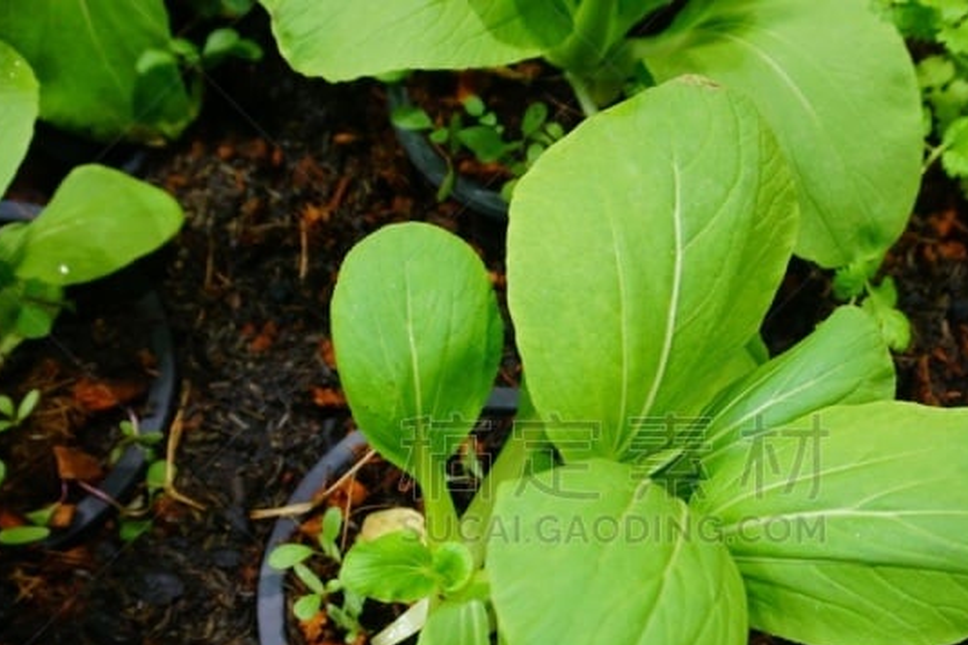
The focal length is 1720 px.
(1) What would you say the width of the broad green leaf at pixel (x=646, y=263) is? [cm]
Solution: Edge to edge, the broad green leaf at pixel (x=646, y=263) spans 8.1 centimetres.
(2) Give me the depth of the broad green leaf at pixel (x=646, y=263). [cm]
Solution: The distance between the lens and the broad green leaf at pixel (x=646, y=263) is 50.2 centimetres.
